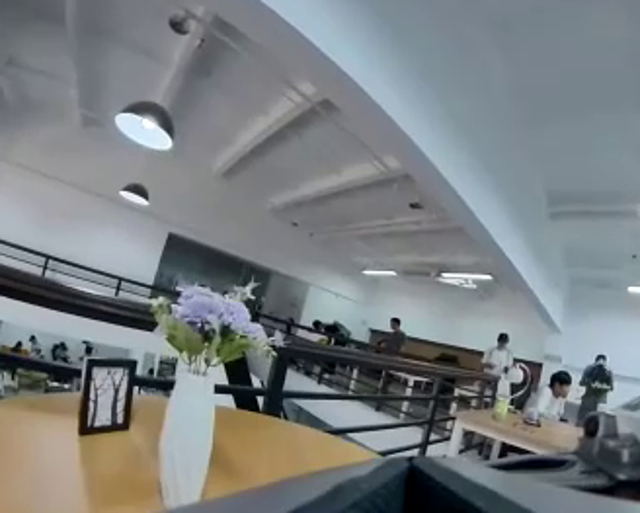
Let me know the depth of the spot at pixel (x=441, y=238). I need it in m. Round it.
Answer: around 5.04 m
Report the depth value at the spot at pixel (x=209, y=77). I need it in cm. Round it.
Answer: around 365 cm
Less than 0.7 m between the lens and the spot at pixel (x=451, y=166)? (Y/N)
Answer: N
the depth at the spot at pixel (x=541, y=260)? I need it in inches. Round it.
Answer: around 121 in
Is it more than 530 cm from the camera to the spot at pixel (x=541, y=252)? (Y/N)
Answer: N
